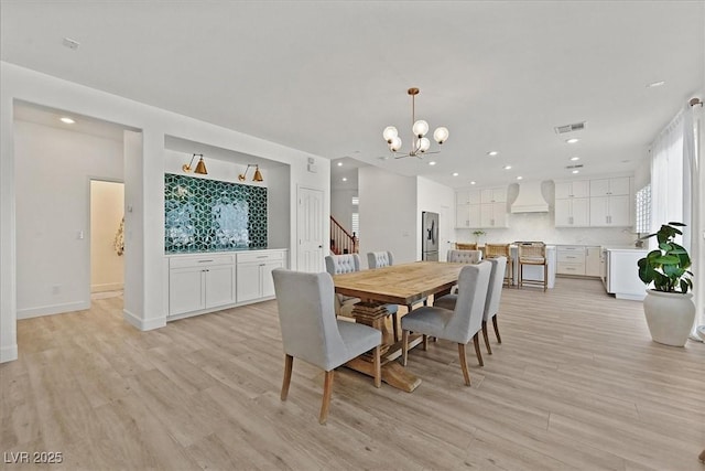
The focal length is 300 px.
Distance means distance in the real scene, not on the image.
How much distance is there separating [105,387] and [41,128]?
4.04 m

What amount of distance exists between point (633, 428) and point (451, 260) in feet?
9.11

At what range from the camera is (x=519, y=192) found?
820cm

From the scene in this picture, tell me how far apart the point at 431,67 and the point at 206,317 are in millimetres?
3975

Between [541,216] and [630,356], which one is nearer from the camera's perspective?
[630,356]

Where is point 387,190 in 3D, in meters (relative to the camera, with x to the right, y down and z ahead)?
(0.88, -1.14, 7.46)

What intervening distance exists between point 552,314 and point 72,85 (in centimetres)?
618

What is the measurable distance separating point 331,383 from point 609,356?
104 inches

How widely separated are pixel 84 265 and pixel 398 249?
5.88 meters

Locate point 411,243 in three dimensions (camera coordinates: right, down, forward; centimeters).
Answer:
(141, 18, 707)

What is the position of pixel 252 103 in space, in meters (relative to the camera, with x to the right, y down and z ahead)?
(-1.11, -1.47, 3.29)

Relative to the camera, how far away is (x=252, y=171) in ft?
17.4

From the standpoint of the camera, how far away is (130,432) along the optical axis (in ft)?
5.49

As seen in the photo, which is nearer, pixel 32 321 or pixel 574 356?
pixel 574 356

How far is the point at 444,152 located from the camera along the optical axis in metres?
5.25

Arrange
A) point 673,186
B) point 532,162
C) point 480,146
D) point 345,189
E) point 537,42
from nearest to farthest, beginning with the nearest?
1. point 537,42
2. point 673,186
3. point 480,146
4. point 532,162
5. point 345,189

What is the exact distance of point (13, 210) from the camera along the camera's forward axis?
2.65 meters

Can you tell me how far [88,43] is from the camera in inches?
89.9

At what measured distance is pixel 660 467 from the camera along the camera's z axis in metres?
1.42

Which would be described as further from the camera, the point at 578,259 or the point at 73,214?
the point at 578,259

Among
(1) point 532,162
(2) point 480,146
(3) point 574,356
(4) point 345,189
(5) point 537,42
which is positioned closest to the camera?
(5) point 537,42

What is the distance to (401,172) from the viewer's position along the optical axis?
686 cm

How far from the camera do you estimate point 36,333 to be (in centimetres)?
330
